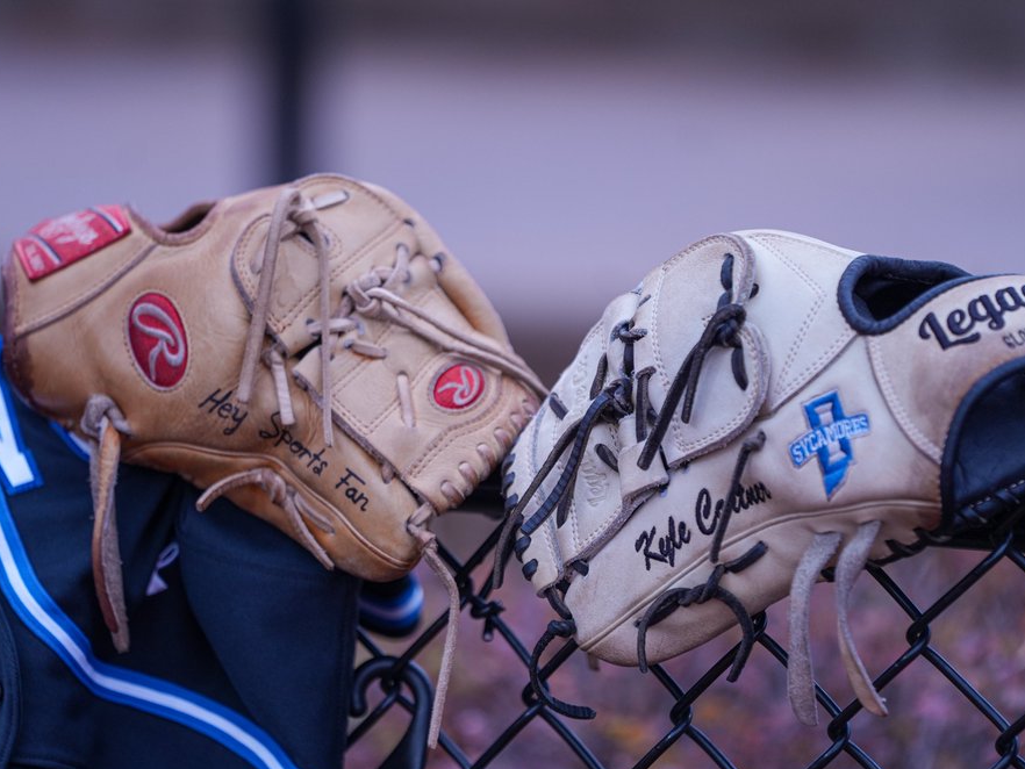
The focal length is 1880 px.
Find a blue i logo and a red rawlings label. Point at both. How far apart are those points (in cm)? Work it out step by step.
Blue i logo: at (829, 439), depth: about 78.7 cm
Red rawlings label: at (69, 238), depth: about 95.3 cm
Gap in the image plane: about 37.1 cm
Depth gap = 95.3 - 78.7 = 16.6 cm
Distance = sqrt(gap in the image plane^2 + depth gap^2) = sqrt(37.1^2 + 16.6^2) = 40.6 cm
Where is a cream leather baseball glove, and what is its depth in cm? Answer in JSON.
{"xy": [794, 437], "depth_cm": 79.7}
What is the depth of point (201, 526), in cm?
94.3
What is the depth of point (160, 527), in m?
0.957
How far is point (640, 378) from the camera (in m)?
0.856
